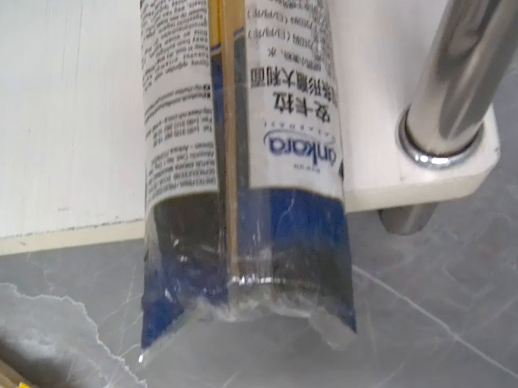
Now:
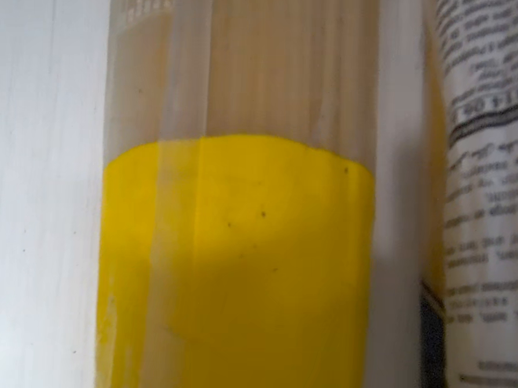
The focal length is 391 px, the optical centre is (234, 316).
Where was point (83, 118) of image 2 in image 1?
out of view
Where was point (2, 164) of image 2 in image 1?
out of view
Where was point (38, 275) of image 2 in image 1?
out of view
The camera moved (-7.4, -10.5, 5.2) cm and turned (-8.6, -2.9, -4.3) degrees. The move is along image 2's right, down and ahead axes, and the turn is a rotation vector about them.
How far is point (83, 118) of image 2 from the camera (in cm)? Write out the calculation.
Same point in image 1: out of view, so can't triangulate
Estimated depth ≈ 14.3 cm
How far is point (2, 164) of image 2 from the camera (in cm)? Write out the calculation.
Same point in image 1: out of view, so can't triangulate
Estimated depth ≈ 15.0 cm
